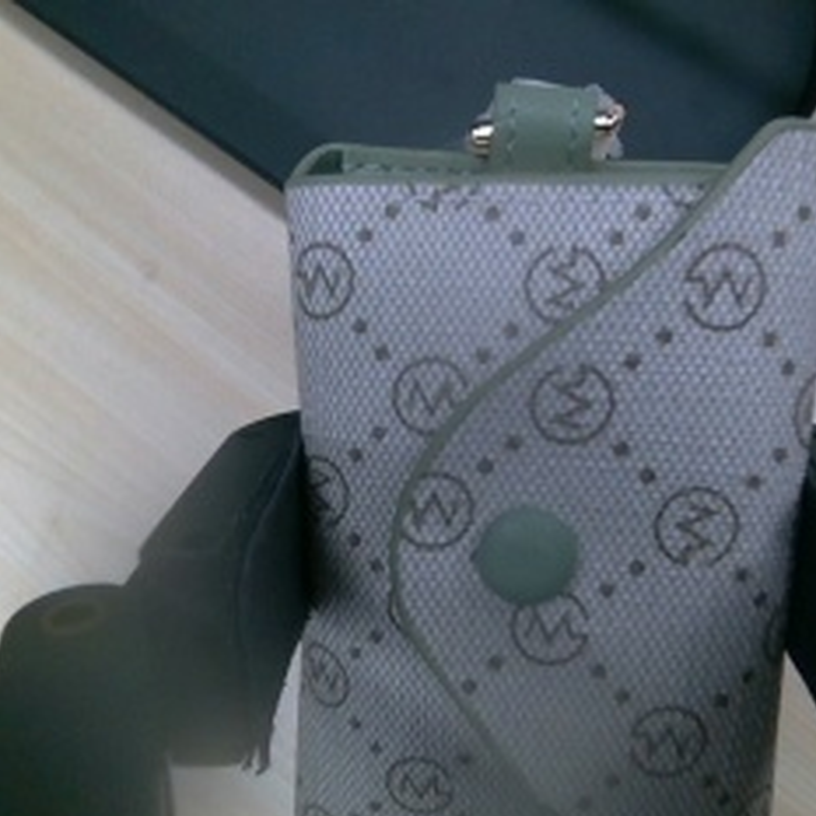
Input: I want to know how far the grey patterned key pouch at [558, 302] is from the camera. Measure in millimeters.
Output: 74 mm
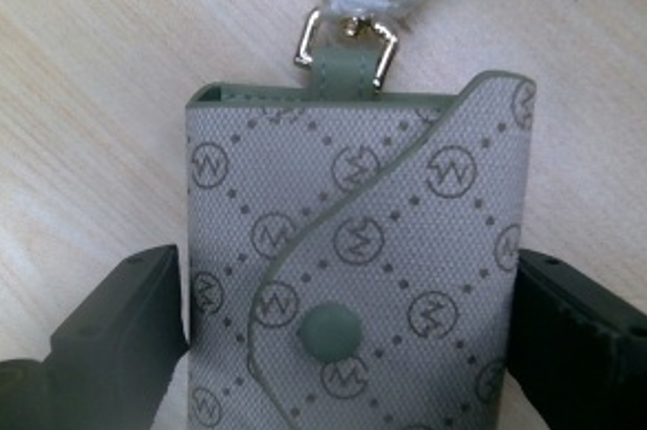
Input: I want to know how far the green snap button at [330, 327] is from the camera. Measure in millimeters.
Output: 82 mm
